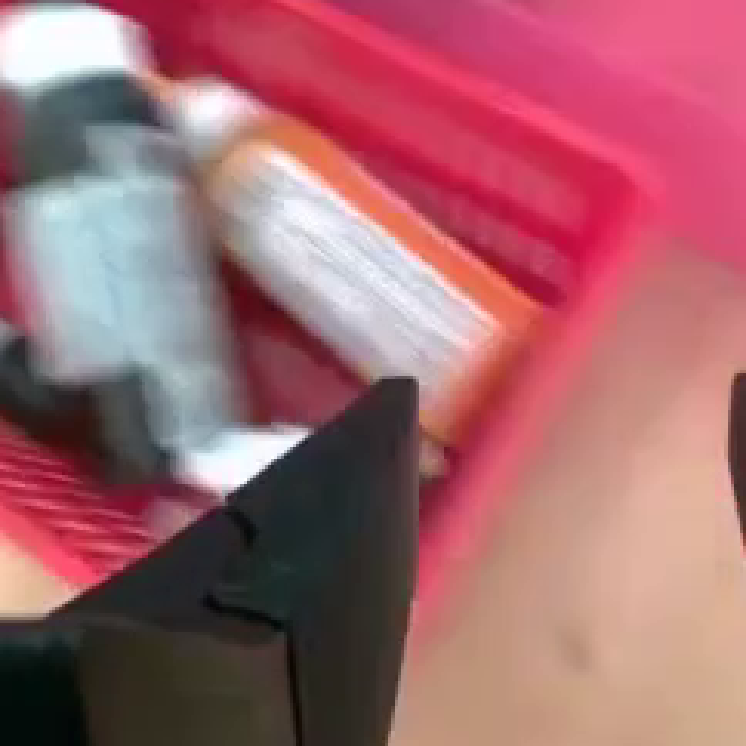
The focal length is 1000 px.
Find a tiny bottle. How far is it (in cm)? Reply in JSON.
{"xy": [411, 306], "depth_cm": 19.7}
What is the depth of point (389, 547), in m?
0.09
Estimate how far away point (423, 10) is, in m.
0.20
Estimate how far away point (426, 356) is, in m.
0.19
